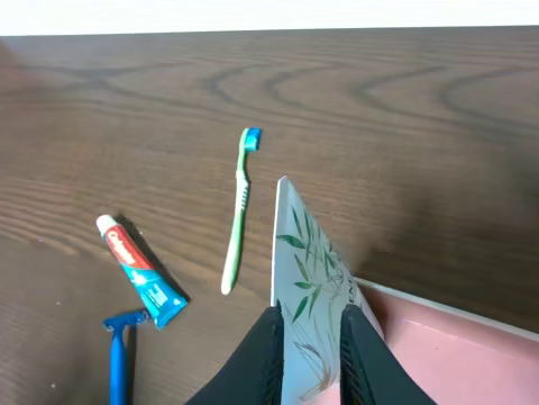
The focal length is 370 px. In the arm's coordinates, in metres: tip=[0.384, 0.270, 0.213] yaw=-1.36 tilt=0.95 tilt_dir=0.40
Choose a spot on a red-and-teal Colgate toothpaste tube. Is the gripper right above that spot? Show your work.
Red-and-teal Colgate toothpaste tube: pixel (163, 302)
Where the gripper would land: (384, 377)
Offset right in the picture ≈ -0.196 m
Offset up in the picture ≈ 0.063 m
Picture right, in the arm's axes = (cos(yaw), sin(yaw)) = (cos(-1.36), sin(-1.36)) = (0.209, -0.978)
Picture up, in the arm's axes = (-sin(yaw), cos(yaw)) = (0.978, 0.209)
Move = offset right * picture right + offset up * picture up = -0.196 * (0.209, -0.978) + 0.063 * (0.978, 0.209) = (0.021, 0.205) m
Target = tip + move = (0.384, 0.270) + (0.021, 0.205) = (0.405, 0.475) m
Length of the move = sqrt(0.021^2 + 0.205^2) = 0.206 m
Lined up (within 0.02 m)? 0.206 >= 0.02, so no
